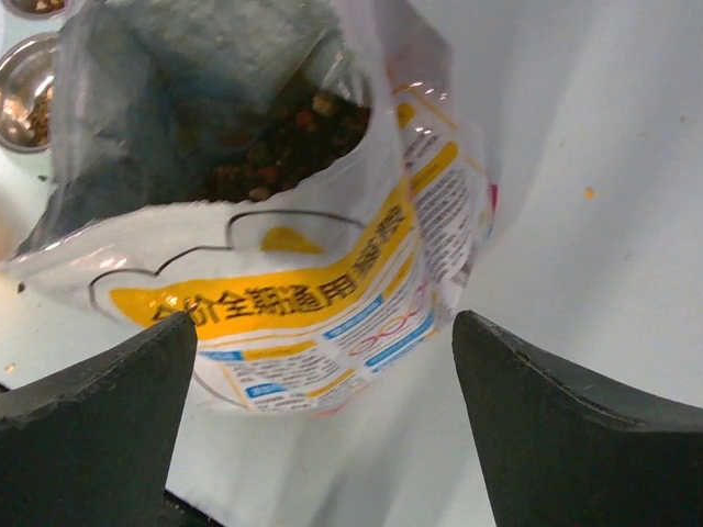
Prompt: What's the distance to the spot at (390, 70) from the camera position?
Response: 24 cm

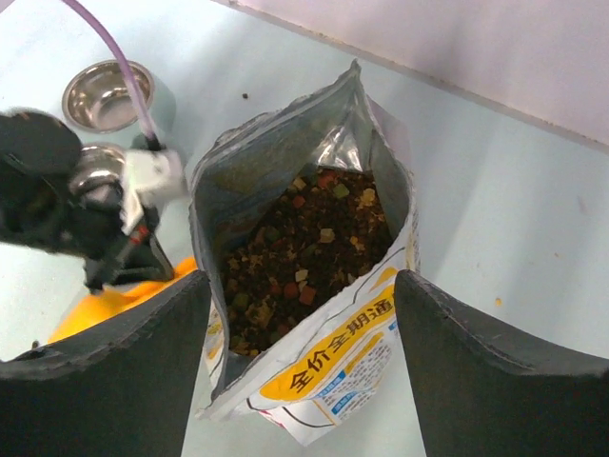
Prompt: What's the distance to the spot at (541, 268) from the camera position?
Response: 53 cm

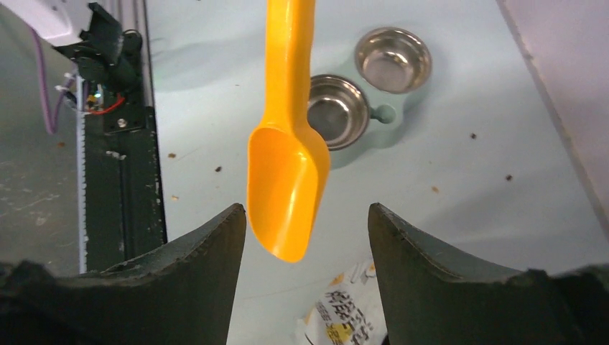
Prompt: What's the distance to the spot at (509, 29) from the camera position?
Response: 61 cm

